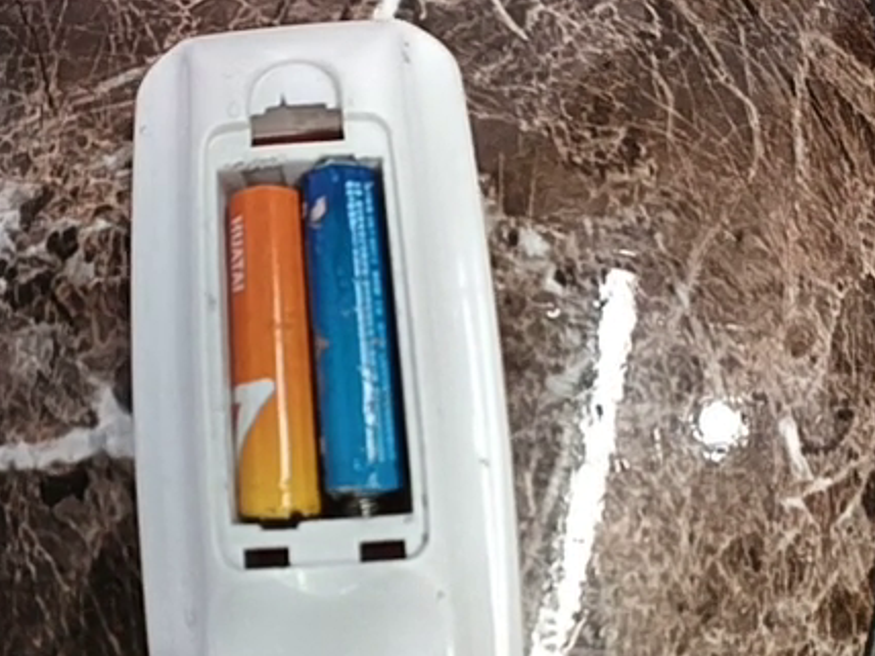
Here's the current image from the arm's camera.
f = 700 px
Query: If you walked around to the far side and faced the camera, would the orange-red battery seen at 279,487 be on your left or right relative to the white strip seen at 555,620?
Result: Right.
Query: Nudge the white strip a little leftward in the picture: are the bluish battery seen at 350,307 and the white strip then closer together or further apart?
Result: Closer together.
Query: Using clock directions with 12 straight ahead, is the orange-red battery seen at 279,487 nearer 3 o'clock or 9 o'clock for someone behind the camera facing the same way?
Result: 9 o'clock.
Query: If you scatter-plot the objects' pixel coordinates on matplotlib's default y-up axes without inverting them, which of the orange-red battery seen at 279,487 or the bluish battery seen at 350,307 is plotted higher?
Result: The orange-red battery.
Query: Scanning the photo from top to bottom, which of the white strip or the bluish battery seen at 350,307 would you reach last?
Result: The white strip.
